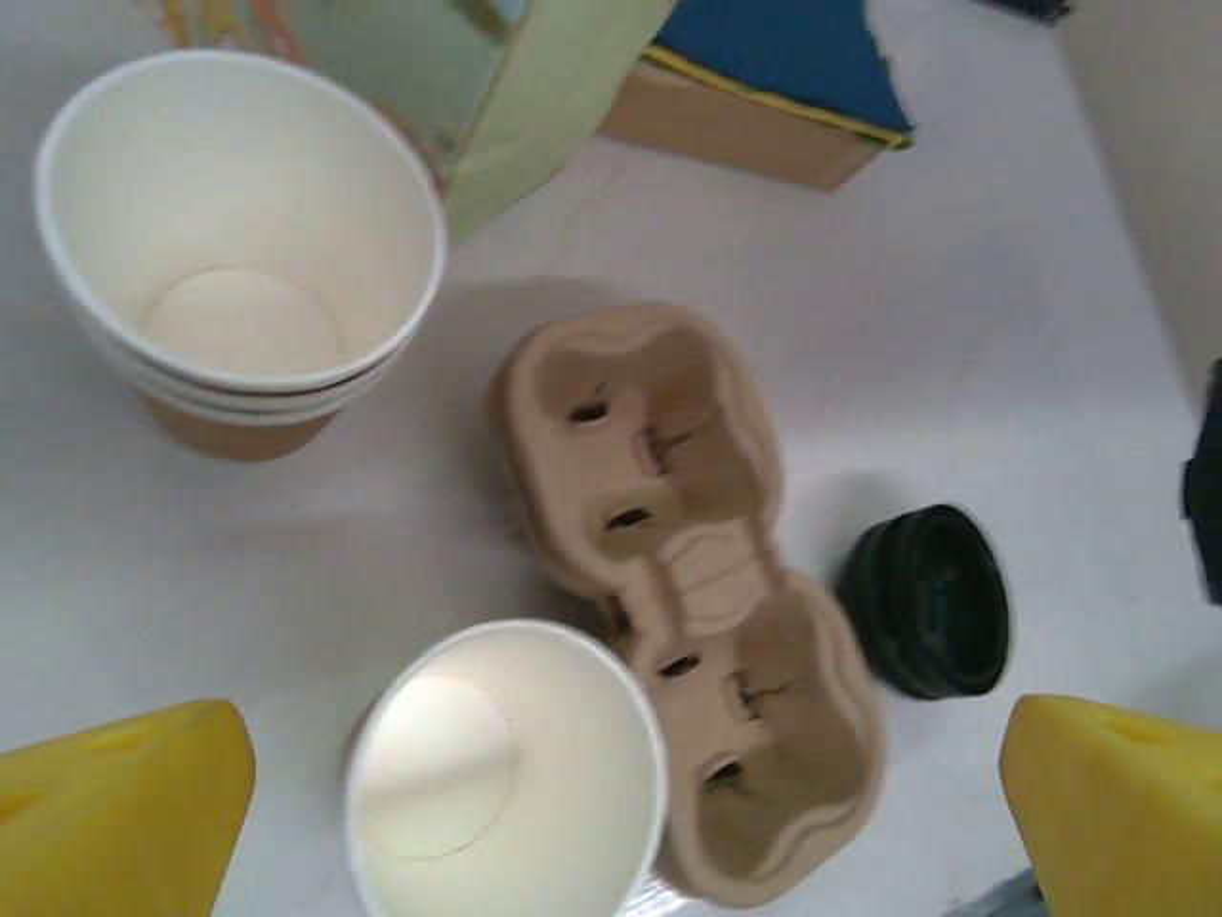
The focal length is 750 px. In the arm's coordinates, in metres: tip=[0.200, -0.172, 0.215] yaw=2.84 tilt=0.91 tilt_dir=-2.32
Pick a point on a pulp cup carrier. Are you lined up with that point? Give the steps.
Pulp cup carrier: at (678, 595)
Going straight down, the gripper lands at: (347, 730)
Offset right in the picture ≈ 0.095 m
Offset up in the picture ≈ 0.043 m
Picture right, in the arm's axes = (cos(yaw), sin(yaw)) = (cos(2.84), sin(2.84)) = (-0.955, 0.297)
Picture up, in the arm's axes = (-sin(yaw), cos(yaw)) = (-0.297, -0.955)
Move = offset right * picture right + offset up * picture up = 0.095 * (-0.955, 0.297) + 0.043 * (-0.297, -0.955) = (-0.103, -0.013) m
New position = tip + move = (0.200, -0.172) + (-0.103, -0.013) = (0.097, -0.185) m
Length of the move = sqrt((-0.103)^2 + (-0.013)^2) = 0.104 m
Lined up (within 0.02 m)? 0.104 >= 0.02, so no
